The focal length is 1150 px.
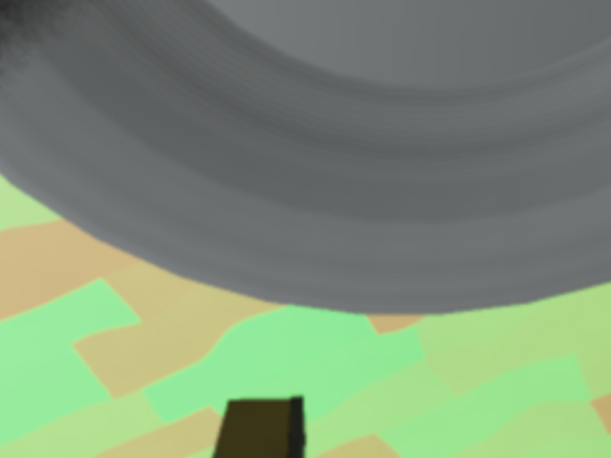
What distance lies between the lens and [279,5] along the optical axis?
9.42 inches

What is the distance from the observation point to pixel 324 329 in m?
0.30

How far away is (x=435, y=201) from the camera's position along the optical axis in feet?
0.86

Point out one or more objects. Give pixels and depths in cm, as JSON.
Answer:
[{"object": "plate", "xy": [392, 36], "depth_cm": 24.6}]

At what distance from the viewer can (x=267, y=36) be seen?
24.3 centimetres

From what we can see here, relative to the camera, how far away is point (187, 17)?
0.24 metres
